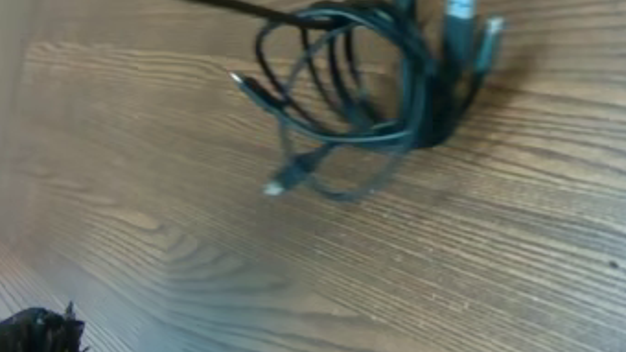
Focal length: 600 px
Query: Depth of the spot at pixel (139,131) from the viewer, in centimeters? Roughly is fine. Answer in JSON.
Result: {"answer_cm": 63}
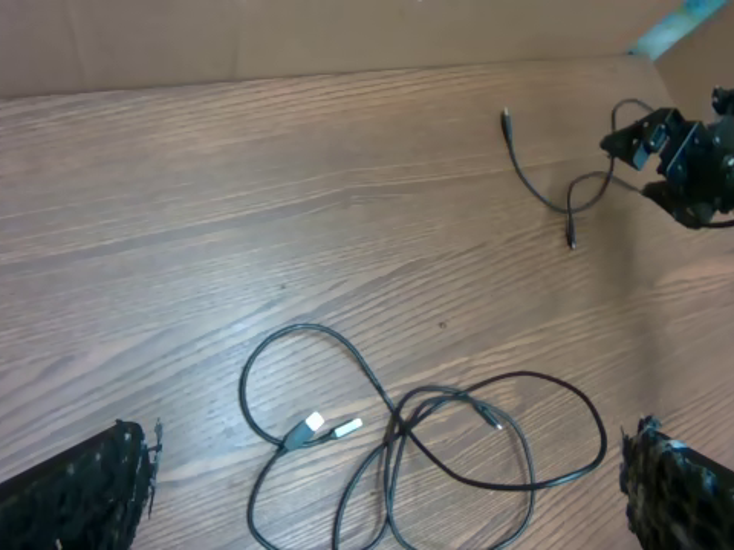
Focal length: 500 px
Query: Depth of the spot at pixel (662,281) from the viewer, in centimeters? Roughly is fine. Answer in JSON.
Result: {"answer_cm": 69}
